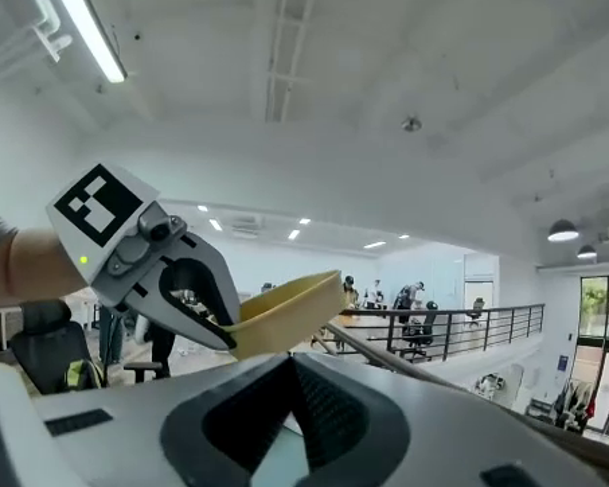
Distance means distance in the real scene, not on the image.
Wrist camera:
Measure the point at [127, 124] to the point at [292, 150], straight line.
about 2.43 meters
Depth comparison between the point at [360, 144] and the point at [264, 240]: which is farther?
the point at [264, 240]
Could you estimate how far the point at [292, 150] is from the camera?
about 2.45 meters
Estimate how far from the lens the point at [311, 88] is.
about 2.01 meters
